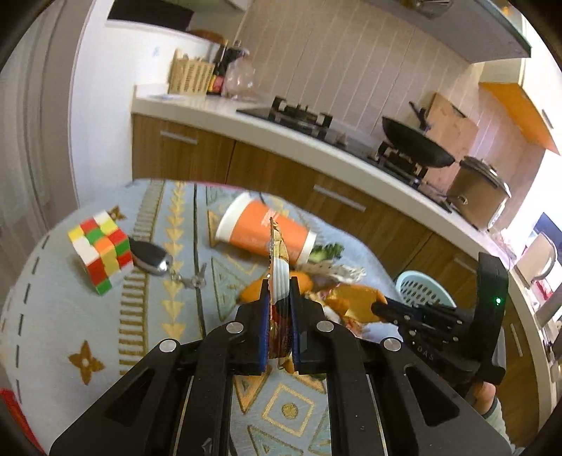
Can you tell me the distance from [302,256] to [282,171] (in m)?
0.313

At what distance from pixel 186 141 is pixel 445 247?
81.4cm

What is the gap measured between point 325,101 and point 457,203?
2.407 feet

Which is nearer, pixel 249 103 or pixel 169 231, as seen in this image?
pixel 169 231

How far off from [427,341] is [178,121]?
67.9 centimetres

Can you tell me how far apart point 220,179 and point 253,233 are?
37.3cm

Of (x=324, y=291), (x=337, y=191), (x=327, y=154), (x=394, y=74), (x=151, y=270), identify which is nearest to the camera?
(x=151, y=270)

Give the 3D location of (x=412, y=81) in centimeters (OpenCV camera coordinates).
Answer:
(61.7, -71.1, 68.2)

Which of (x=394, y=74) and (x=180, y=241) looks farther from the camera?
(x=394, y=74)

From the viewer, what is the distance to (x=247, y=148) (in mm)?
508

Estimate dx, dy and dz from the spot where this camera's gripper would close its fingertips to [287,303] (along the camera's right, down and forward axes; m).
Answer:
(0.004, 0.000, -0.028)

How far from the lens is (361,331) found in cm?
25.1

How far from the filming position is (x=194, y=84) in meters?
0.608

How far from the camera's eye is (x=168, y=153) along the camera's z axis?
0.560m

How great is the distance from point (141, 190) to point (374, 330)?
16.62 inches

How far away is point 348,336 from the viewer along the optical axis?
0.068 m

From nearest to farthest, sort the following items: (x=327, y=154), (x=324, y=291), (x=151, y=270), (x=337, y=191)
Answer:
(x=151, y=270) < (x=324, y=291) < (x=327, y=154) < (x=337, y=191)

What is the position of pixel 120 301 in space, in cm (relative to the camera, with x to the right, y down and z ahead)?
(-16.8, 7.2, 17.1)

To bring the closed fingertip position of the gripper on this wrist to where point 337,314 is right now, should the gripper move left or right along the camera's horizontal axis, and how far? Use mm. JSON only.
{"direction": "right", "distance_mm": 68}

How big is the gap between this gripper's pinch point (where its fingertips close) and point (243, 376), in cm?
11.7

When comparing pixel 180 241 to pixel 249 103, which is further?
pixel 249 103

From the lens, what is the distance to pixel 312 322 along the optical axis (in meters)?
0.079

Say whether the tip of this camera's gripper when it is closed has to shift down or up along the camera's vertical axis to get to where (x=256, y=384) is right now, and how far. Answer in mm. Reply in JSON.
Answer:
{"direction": "down", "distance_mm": 112}

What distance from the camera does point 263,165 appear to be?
524 mm

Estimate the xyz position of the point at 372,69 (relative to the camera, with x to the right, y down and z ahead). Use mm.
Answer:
(420, -749, 714)

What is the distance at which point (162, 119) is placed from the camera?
0.495 metres

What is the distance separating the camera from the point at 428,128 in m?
0.574
